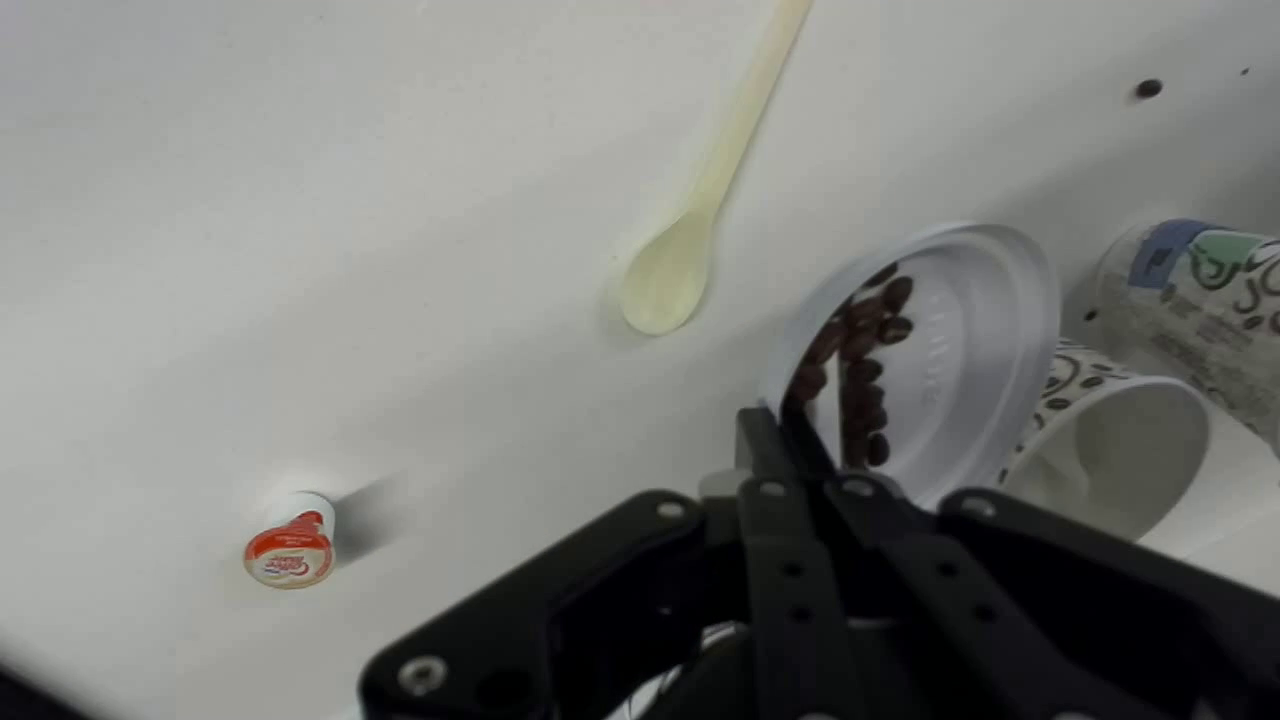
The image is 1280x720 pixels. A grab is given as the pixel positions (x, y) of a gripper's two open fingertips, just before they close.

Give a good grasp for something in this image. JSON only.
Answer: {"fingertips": [[584, 273], [740, 230]]}

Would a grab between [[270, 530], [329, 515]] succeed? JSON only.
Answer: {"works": false, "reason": "too_narrow"}

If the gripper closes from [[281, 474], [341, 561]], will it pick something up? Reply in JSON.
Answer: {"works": true}

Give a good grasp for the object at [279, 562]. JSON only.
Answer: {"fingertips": [[228, 514], [363, 531]]}

